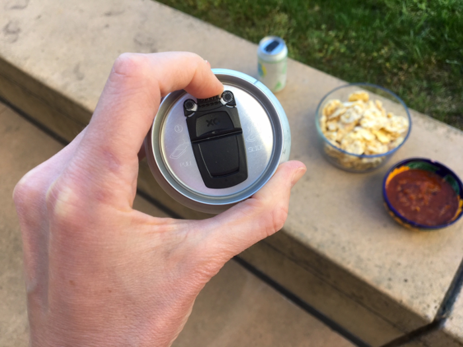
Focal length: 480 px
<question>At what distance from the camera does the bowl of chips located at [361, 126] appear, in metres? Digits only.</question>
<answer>0.881</answer>
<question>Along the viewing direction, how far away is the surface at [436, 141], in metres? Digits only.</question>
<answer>0.949</answer>
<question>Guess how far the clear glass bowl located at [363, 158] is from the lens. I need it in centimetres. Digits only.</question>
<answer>86.1</answer>
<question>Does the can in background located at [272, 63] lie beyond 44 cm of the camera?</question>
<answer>yes</answer>
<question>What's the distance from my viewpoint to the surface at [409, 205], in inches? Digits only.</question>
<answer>32.6</answer>
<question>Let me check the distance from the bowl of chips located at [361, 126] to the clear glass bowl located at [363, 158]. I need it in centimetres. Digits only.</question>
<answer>6.2</answer>
